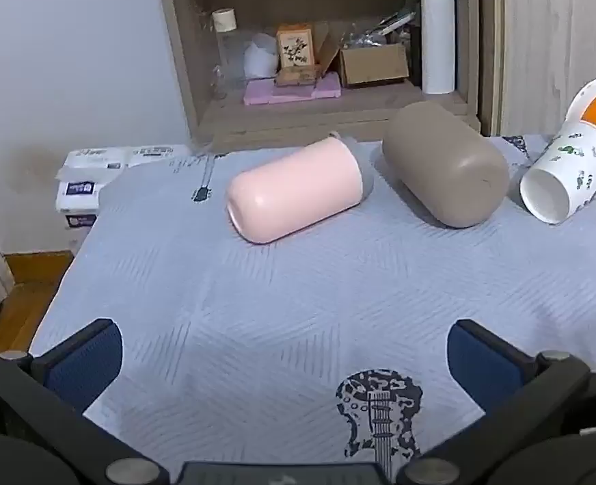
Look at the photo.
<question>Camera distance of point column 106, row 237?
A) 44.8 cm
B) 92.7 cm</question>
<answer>A</answer>
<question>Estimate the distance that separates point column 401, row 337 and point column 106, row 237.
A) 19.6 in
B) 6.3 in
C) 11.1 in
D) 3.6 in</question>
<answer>C</answer>
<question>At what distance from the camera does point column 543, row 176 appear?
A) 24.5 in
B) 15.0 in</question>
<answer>B</answer>
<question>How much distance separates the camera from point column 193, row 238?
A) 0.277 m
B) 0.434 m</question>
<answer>B</answer>
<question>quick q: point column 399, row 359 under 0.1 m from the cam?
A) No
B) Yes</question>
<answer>A</answer>
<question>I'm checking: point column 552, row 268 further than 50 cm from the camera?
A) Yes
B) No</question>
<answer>B</answer>
